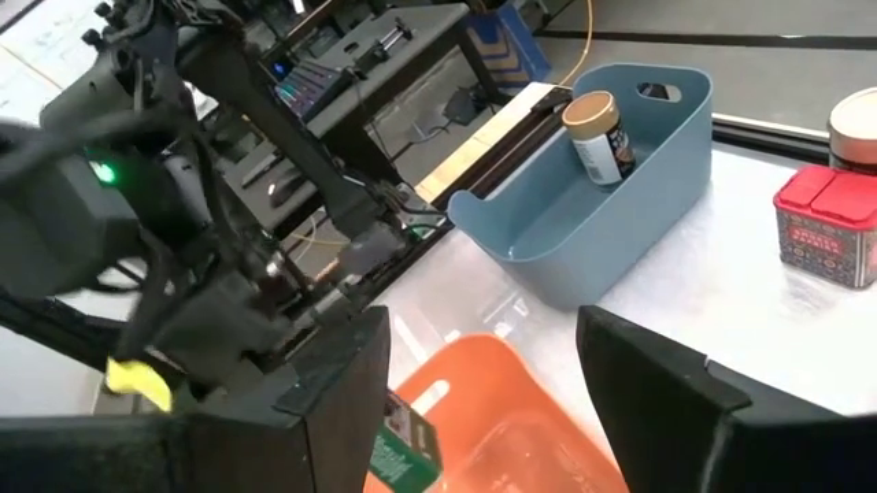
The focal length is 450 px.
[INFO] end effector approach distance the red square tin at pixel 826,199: 22 centimeters
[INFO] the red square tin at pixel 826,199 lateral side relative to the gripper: right
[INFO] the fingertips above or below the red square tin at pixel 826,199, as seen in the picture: below
